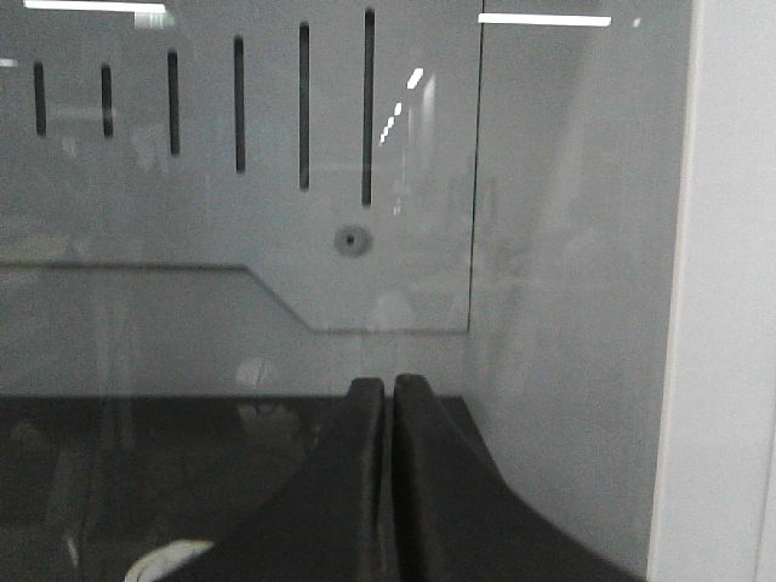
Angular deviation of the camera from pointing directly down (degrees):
77
